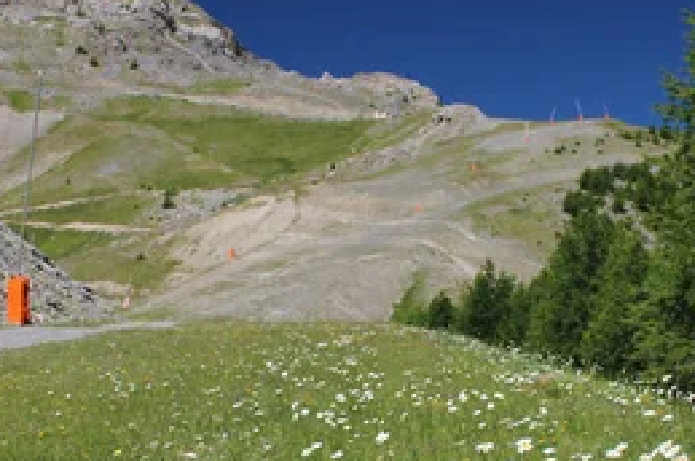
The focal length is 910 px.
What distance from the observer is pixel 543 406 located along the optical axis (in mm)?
11914

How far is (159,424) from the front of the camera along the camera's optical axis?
490 inches

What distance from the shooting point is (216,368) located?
2102 cm

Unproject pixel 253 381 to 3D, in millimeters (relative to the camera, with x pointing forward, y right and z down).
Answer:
(17760, -1854, 3019)

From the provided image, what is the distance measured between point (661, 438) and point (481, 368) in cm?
1050

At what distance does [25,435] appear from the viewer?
1169 cm

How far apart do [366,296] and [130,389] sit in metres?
58.3

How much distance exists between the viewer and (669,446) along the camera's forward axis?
6.11 metres

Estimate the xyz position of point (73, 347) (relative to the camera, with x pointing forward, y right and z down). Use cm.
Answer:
(2995, -904, 392)

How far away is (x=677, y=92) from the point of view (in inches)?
806

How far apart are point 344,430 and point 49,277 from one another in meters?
54.4

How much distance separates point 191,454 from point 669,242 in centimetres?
1387

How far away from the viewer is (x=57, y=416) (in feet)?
44.6

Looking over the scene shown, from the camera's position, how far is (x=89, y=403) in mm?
15232

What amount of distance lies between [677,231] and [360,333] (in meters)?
15.5

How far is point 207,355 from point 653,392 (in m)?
13.5

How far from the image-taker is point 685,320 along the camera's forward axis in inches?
790

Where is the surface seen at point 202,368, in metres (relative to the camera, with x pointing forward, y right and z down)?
(21.16, -3.40, 3.28)
